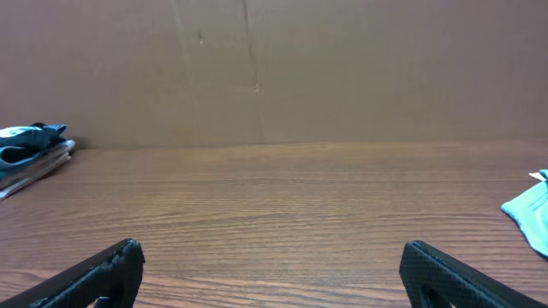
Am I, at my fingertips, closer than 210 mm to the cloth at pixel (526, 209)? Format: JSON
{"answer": false}
